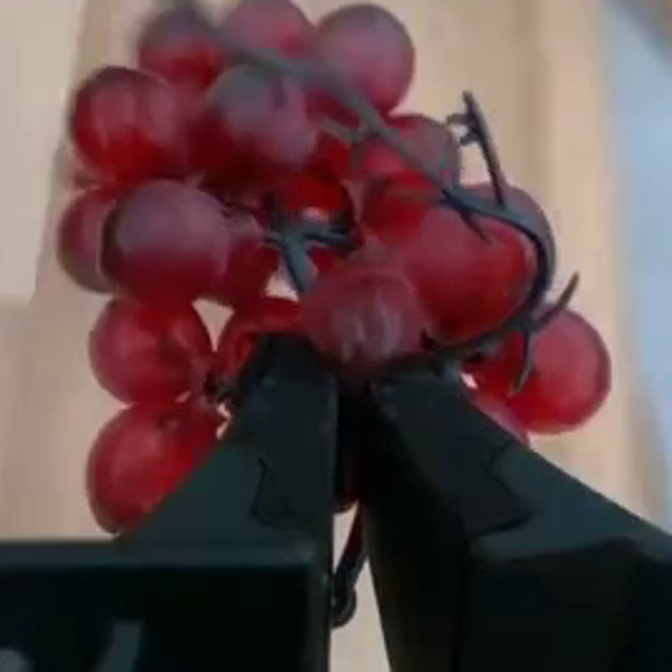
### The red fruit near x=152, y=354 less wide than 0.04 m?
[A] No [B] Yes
B

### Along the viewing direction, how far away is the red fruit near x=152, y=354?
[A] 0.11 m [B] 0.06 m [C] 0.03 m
A

